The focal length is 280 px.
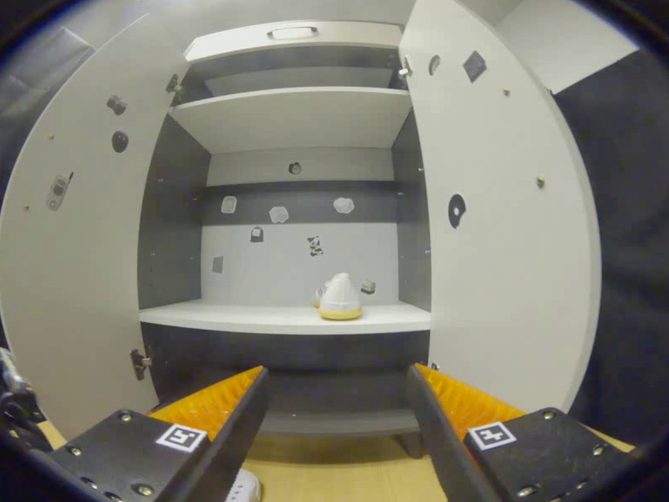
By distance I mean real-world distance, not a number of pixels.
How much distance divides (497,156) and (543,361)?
0.193 m

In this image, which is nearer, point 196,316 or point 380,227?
point 196,316

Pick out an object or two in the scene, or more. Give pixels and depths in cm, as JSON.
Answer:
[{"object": "open cabinet", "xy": [295, 120], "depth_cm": 52.4}]

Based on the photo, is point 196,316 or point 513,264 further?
point 196,316

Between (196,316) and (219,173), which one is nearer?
(196,316)

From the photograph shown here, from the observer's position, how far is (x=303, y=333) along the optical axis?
13.43 inches

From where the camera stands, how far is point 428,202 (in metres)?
0.371

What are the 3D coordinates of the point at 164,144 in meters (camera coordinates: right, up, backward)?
(-0.341, 0.246, -0.417)

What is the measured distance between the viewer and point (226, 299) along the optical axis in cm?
62.1

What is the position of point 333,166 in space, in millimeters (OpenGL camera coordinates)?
(-4, 247, -653)

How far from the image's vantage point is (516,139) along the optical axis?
0.161 m

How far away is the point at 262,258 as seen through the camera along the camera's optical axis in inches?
24.85

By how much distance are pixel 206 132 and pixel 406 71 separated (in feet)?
1.537

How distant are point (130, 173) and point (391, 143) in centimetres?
59.7

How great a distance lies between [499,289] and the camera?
0.198 metres

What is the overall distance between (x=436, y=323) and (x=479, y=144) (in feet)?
0.843

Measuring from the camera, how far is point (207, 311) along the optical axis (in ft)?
1.414

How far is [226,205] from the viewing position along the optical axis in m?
0.642
